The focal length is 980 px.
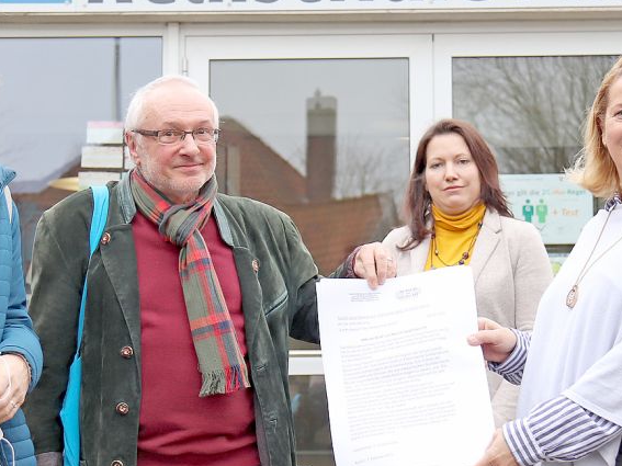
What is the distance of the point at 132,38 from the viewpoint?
5.68m

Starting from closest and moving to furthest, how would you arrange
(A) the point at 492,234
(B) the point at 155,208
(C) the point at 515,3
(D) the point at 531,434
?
(D) the point at 531,434 < (B) the point at 155,208 < (A) the point at 492,234 < (C) the point at 515,3

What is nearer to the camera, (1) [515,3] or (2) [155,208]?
(2) [155,208]

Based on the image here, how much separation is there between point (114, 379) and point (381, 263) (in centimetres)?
83

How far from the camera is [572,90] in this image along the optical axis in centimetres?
568

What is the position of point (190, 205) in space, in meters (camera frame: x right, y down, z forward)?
(-0.33, -0.08, 2.67)

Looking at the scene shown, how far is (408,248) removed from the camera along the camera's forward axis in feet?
12.7

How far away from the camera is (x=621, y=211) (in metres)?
2.45

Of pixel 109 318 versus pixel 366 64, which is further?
pixel 366 64

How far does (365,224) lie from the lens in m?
5.64

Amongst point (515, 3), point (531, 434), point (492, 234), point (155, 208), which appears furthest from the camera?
point (515, 3)

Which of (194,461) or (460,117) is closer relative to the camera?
(194,461)

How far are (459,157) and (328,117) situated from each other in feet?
6.41

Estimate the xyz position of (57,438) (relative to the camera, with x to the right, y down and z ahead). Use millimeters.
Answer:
(-673, 545, 2597)

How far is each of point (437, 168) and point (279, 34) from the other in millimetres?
2070

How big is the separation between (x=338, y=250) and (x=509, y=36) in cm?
157

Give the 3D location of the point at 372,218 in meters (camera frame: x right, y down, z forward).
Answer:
(0.35, -0.08, 5.64)

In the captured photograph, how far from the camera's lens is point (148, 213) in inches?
105

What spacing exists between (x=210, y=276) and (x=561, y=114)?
3.64 meters

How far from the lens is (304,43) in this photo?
222 inches

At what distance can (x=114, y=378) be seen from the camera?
2.51 metres

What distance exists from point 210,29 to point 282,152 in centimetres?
83

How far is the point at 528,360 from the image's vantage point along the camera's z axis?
2.52m
